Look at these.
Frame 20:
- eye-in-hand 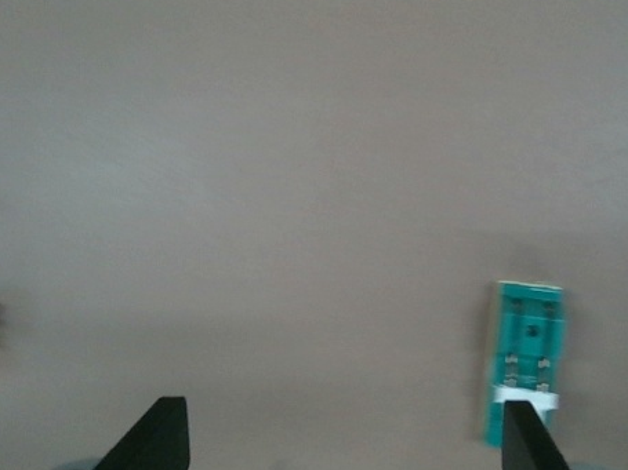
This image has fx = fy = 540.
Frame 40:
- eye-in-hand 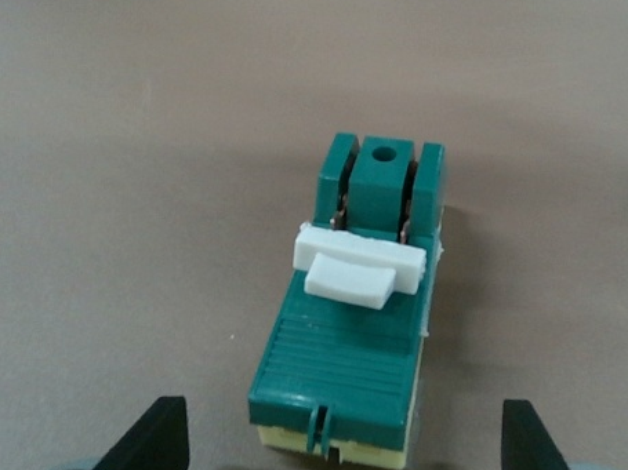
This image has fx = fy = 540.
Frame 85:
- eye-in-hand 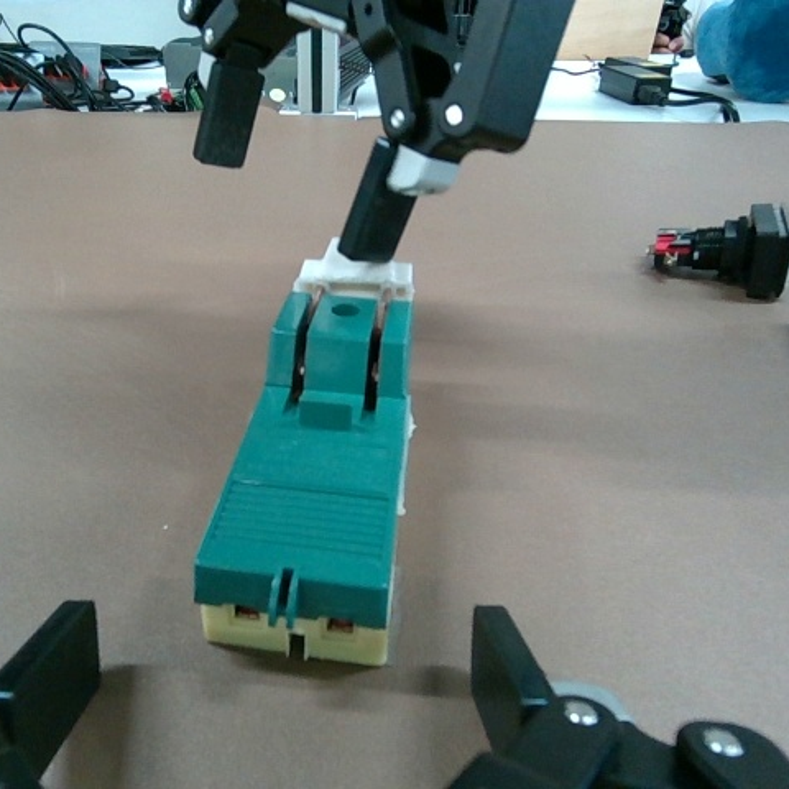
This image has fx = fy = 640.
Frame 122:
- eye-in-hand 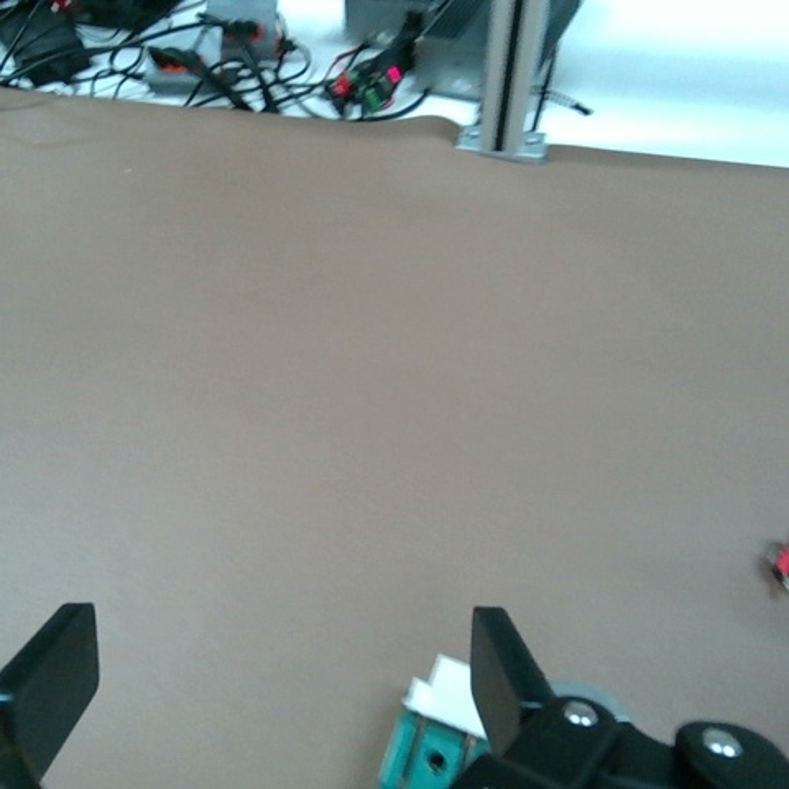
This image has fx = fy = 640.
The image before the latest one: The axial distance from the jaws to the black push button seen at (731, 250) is 167 mm.
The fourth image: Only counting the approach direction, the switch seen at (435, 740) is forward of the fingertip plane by 108 mm.
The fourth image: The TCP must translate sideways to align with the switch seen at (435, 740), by 59 mm right.
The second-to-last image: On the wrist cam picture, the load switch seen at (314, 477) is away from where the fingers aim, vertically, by 43 mm up.
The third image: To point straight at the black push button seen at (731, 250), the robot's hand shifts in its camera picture up.
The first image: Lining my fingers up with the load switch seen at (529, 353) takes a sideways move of 113 mm right.
